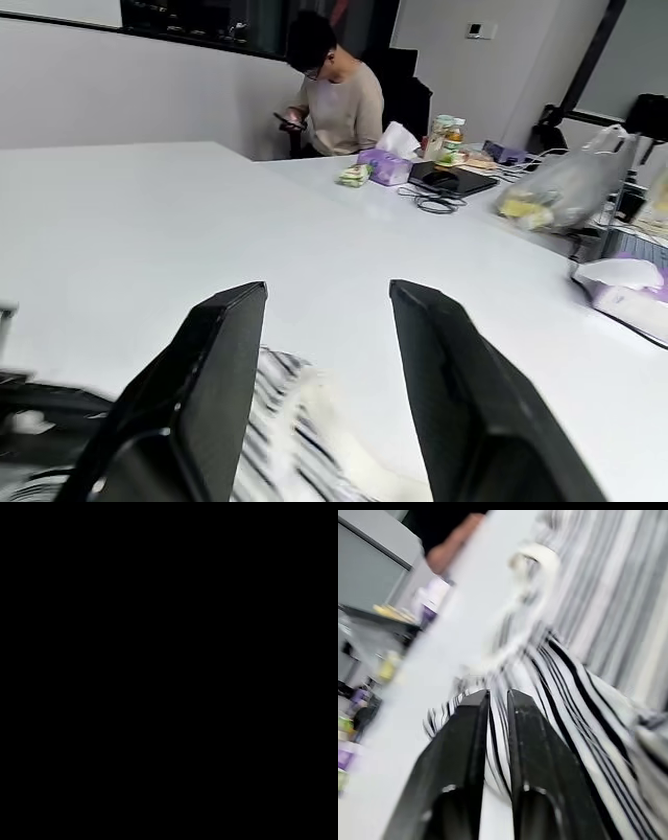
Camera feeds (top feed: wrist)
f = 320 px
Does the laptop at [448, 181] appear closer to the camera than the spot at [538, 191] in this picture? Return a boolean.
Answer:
false
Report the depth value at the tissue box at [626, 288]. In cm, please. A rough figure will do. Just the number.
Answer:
47
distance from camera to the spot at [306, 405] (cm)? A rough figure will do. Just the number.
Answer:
27
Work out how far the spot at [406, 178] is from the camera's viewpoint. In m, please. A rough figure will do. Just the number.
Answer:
0.90
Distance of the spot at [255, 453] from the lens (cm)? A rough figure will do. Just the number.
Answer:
23
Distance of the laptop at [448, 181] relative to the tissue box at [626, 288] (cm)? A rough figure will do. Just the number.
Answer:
50
